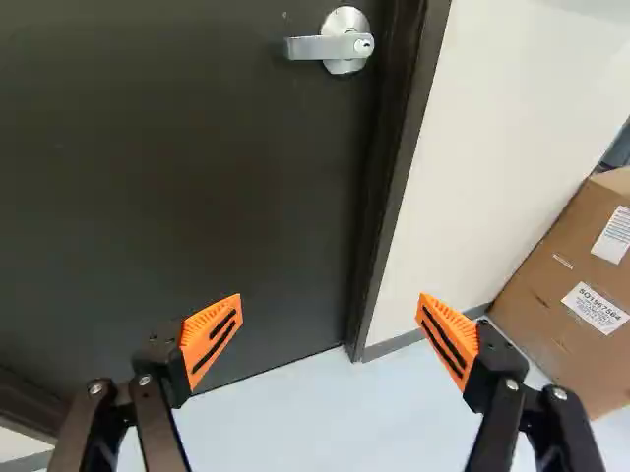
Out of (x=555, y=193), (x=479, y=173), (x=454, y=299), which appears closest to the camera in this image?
(x=479, y=173)

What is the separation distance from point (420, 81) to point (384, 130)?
0.302 ft

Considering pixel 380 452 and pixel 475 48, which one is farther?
pixel 380 452

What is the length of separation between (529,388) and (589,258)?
95.9 centimetres

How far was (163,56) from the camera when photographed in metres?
0.314

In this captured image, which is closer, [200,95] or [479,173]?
[200,95]

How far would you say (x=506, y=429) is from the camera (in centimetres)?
8.5

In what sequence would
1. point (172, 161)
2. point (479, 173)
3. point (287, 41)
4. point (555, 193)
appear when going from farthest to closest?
point (555, 193), point (479, 173), point (172, 161), point (287, 41)

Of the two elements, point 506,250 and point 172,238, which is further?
point 506,250

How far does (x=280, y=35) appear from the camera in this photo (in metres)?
0.339

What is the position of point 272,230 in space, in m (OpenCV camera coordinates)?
(-0.119, -0.037, 0.544)

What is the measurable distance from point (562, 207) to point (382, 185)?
72.0 centimetres

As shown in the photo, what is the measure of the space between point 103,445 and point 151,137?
16.29 inches

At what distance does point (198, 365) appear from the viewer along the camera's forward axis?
134 mm

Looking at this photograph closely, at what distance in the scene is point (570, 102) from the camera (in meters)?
0.489

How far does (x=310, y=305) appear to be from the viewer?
76.3cm

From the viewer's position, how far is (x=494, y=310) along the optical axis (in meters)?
1.088

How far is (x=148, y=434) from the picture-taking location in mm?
83

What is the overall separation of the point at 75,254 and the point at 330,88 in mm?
563

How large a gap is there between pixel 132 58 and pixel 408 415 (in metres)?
1.136

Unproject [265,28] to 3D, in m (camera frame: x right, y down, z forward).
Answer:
(-0.082, -0.310, 0.329)

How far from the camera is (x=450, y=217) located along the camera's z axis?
59.9cm

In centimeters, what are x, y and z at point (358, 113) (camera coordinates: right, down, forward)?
(6.7, -25.1, 44.2)
